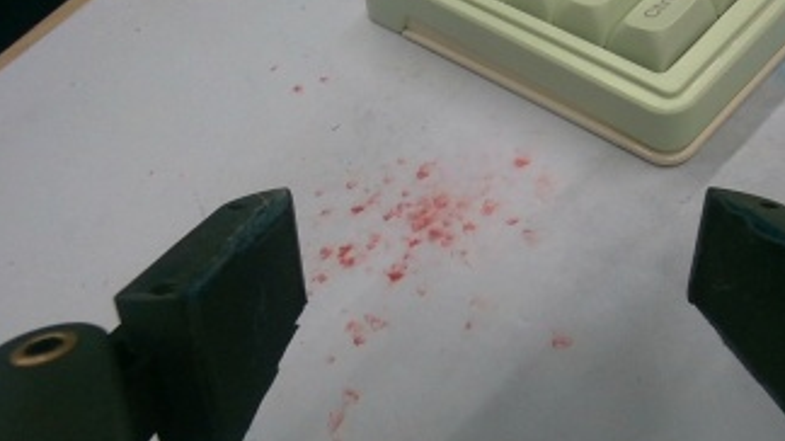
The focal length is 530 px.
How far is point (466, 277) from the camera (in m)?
0.145
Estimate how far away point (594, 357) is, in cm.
12.3
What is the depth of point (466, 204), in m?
0.157
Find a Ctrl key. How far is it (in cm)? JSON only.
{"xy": [672, 18], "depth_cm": 12.8}
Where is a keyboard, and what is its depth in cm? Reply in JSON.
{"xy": [635, 44], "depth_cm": 13.2}
